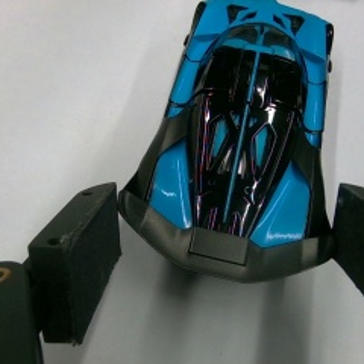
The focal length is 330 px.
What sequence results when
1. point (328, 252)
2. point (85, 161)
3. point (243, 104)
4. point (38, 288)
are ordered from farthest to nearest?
point (85, 161)
point (243, 104)
point (328, 252)
point (38, 288)

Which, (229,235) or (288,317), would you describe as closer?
(229,235)

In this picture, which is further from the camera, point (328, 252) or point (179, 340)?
point (179, 340)

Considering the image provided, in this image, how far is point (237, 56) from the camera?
11.6cm

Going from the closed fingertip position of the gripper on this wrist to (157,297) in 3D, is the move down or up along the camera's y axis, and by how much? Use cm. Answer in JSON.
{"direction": "down", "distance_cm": 3.7}

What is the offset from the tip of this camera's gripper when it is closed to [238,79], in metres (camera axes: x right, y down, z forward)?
(0.006, -0.045, 0.007)

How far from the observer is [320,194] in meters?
0.092

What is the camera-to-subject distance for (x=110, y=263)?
91mm

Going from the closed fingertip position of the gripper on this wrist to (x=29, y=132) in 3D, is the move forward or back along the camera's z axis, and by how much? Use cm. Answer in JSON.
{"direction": "forward", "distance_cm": 4.8}

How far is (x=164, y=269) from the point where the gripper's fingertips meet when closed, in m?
0.039

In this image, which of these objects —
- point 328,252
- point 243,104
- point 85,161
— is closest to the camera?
point 328,252

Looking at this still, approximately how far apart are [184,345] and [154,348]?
11mm

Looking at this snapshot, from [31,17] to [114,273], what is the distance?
0.160m

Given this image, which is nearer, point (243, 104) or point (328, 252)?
point (328, 252)

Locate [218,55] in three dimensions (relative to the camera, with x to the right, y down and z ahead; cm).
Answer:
(1.3, -4.3, 11.0)

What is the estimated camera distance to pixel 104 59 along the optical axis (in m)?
0.180

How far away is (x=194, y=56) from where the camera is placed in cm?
11.8

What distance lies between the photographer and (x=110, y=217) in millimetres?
91

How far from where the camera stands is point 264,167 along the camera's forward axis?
10.6 centimetres

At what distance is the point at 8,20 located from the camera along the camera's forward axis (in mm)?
196

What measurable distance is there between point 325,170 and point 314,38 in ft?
0.188

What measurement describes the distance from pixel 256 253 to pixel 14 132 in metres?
0.133

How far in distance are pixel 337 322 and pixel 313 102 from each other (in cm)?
8.3

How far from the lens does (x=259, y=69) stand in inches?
4.79

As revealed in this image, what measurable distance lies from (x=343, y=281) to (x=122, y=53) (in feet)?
0.511

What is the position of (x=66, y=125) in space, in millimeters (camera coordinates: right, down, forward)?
(-56, -28, 162)

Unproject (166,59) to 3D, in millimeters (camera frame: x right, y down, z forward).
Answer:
(-8, -66, 179)
